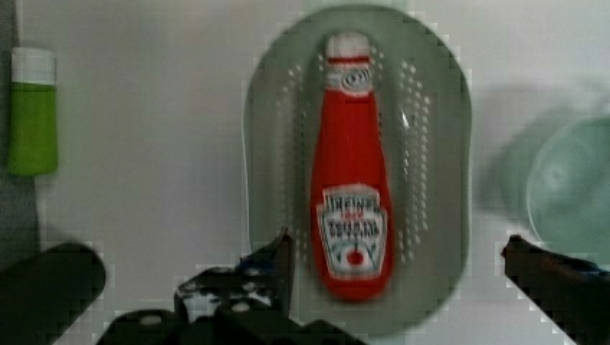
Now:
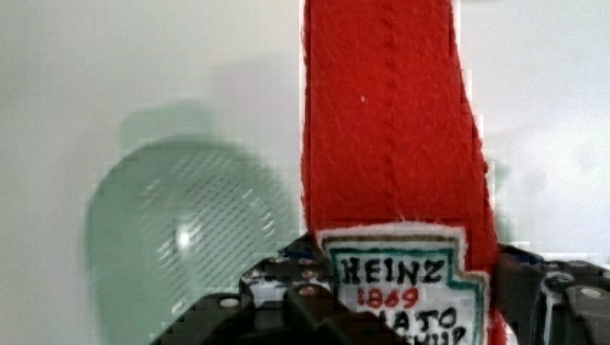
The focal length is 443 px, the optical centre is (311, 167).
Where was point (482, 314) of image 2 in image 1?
moved
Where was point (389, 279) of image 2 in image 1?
moved
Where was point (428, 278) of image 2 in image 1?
moved
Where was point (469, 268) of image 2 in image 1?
moved
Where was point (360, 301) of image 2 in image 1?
moved
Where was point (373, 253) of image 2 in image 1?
moved
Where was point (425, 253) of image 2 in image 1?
moved
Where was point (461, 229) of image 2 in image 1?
moved
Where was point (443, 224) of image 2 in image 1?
moved
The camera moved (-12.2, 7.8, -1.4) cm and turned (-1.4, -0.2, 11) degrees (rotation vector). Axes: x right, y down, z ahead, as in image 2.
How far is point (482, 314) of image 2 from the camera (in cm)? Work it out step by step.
Match in image 1: it moved, so can't triangulate
Depth by eye ≈ 13.5 cm
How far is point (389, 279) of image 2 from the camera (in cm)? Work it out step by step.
Match in image 1: it moved, so can't triangulate
Depth by eye ≈ 13.4 cm
